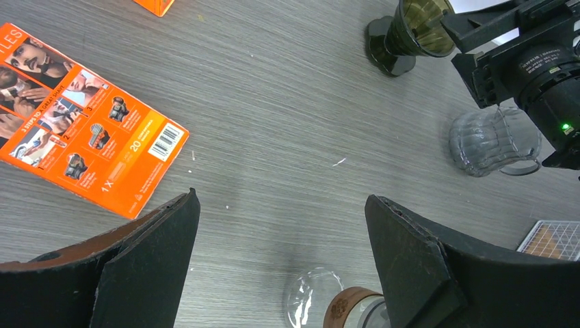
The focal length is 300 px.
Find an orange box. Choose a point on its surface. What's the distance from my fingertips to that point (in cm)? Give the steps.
Where the fingertips would meet: at (283, 201), depth ~ 14.9 cm
Orange box: at (85, 137), depth ~ 26.2 cm
Forward = object depth - fingertip depth = 26.2 - 14.9 = 11.3 cm
Right of the fingertips ~ -18.0 cm
Down from the fingertips ~ -4.3 cm
Total distance = sqrt(forward**2 + right**2 + down**2) = sqrt(11.3**2 + (-18.0)**2 + (-4.3)**2) = 21.7 cm
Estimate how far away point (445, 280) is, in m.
0.076
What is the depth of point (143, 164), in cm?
27.8
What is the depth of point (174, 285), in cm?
11.6
